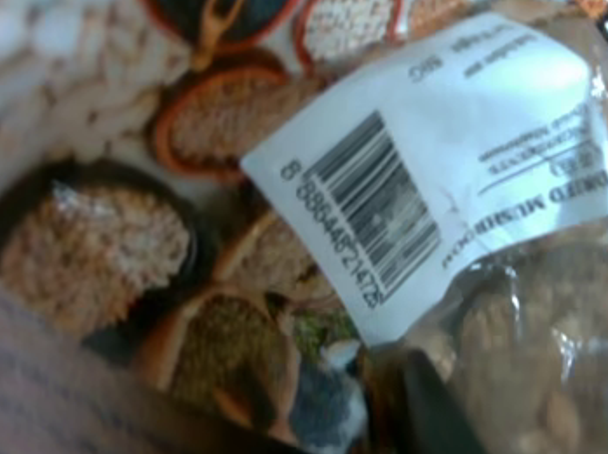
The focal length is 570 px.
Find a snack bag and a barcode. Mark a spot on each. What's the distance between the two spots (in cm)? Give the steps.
Snack bag: at (87, 98), depth ≈ 9.7 cm
Barcode: at (363, 174), depth ≈ 9.5 cm
Offset across the image ≈ 4.9 cm
Depth offset = 9.7 - 9.5 = 0.2 cm
Total distance = √(offset across the image² + depth offset²) = √(4.9² + 0.2²) = 4.9 cm
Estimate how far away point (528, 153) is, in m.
0.095
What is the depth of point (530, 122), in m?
0.094
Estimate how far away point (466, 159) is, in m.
0.095
